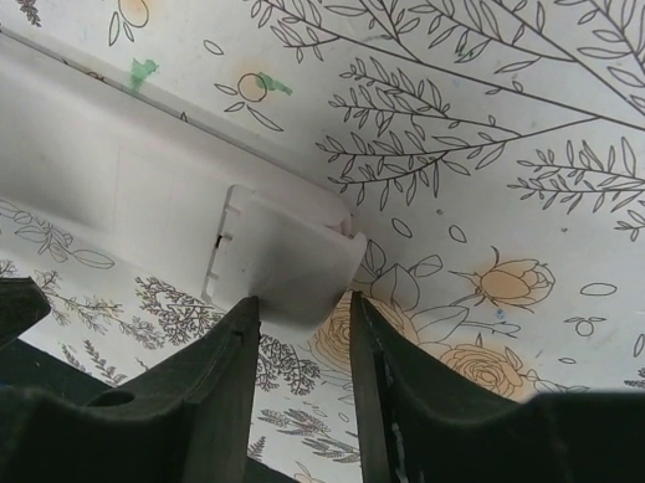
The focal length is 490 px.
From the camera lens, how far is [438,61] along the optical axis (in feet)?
0.375

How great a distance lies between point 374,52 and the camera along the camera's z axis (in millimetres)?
118

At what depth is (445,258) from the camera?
14.2 centimetres

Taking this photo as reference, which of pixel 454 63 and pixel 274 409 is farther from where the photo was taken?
pixel 274 409

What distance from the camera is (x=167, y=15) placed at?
13.0cm

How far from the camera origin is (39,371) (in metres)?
0.269

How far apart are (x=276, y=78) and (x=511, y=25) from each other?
5.8 centimetres

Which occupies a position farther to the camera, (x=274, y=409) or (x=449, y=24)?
(x=274, y=409)

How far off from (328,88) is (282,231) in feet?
0.128

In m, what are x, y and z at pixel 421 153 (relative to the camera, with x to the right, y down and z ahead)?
(0.026, -0.023, 0.127)

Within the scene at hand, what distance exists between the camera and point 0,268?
22.1 cm

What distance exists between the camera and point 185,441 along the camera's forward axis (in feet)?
0.201

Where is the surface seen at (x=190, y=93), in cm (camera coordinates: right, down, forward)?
(-3.8, -4.3, 14.0)

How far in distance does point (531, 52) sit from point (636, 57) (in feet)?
0.067

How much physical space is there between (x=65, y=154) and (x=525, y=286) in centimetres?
13.9

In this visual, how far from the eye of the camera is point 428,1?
0.356 ft

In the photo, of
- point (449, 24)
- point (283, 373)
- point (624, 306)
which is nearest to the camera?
point (449, 24)

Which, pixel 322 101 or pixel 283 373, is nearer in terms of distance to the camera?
pixel 322 101

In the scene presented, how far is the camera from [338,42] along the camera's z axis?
0.119 meters

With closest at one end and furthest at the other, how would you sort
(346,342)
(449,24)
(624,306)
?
(449,24) → (624,306) → (346,342)

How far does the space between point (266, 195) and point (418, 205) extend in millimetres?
42

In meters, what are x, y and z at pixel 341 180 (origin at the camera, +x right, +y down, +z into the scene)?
(0.005, -0.017, 0.139)

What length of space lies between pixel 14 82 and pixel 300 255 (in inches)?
3.75
